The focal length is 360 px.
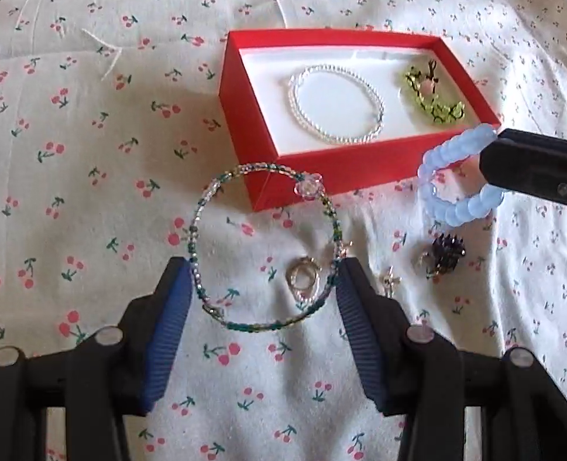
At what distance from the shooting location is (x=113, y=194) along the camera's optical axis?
0.592 ft

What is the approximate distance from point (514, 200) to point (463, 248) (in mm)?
98

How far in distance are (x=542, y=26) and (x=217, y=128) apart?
0.557 m

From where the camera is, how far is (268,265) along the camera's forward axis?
199 millimetres

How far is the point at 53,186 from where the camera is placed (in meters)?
0.178

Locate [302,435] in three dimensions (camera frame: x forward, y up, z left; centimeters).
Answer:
(17.4, -11.3, -1.2)

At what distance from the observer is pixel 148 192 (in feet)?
0.600

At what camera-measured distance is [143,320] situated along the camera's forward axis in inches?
3.39

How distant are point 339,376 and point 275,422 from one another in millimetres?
44

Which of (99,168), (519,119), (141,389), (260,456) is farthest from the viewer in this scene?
(519,119)

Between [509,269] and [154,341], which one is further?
[509,269]

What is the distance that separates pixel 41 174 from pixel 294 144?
0.152m

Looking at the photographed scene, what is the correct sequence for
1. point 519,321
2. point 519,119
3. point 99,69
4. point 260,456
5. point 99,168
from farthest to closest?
point 519,119 > point 519,321 > point 99,69 > point 99,168 > point 260,456

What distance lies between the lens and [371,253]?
0.222 metres

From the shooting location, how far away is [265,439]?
169 mm

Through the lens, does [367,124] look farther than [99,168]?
Yes

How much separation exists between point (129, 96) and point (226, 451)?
0.713ft

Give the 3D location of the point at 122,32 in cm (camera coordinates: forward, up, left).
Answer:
(22.3, 14.7, 12.2)

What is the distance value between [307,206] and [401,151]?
6.5 centimetres

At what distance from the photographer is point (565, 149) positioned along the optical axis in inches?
4.15

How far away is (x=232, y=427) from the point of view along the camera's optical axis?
0.167 metres

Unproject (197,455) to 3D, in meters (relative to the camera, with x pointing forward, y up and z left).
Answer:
(0.156, -0.118, 0.041)
